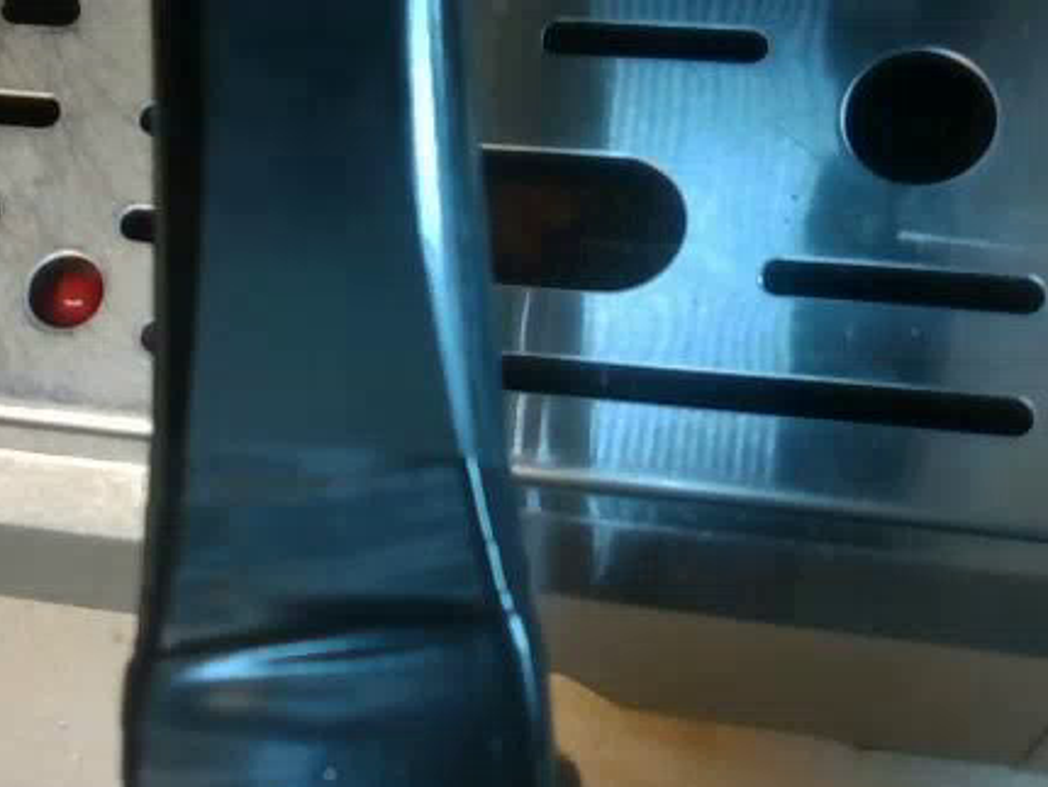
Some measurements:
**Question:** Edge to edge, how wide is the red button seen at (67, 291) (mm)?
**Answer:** 11 millimetres

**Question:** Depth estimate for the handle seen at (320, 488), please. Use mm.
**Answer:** 92 millimetres

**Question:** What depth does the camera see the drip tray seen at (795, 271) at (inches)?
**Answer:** 7.5 inches

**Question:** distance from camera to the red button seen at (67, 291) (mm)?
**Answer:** 209 millimetres

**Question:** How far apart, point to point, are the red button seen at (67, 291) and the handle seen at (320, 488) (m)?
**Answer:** 0.129 metres

